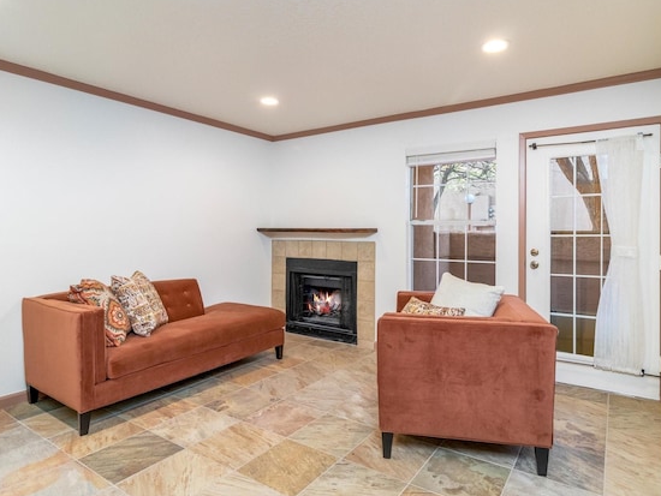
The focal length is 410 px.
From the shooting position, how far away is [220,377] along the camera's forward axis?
354 cm

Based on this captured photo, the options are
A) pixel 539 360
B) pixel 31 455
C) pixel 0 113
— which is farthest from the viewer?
pixel 0 113

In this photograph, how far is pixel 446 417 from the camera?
2113mm

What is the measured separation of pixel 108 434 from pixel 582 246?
3.62 meters

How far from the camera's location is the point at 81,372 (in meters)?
2.51

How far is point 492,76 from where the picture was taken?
306 centimetres

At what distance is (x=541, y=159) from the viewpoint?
11.2ft

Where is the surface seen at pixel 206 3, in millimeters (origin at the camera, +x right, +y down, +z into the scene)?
(-639, -1264, 2160)

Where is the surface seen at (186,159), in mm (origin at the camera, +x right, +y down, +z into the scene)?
(-1427, -887, 4191)

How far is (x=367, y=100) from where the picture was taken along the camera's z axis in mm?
3680

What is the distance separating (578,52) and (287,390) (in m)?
3.13

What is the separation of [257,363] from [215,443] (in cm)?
147

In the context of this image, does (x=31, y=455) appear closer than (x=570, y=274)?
Yes

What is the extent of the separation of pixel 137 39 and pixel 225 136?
2035 mm

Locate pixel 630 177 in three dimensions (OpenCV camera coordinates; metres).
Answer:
(2.22, -0.52, 2.99)

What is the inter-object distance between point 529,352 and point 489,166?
2.22 metres

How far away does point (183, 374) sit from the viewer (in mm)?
3124

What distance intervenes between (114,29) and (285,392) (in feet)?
8.72

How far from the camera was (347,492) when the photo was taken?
1965mm

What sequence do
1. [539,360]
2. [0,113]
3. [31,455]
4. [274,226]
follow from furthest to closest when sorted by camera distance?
1. [274,226]
2. [0,113]
3. [31,455]
4. [539,360]

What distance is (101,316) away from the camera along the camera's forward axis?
2.59m

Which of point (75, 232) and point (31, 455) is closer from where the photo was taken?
point (31, 455)
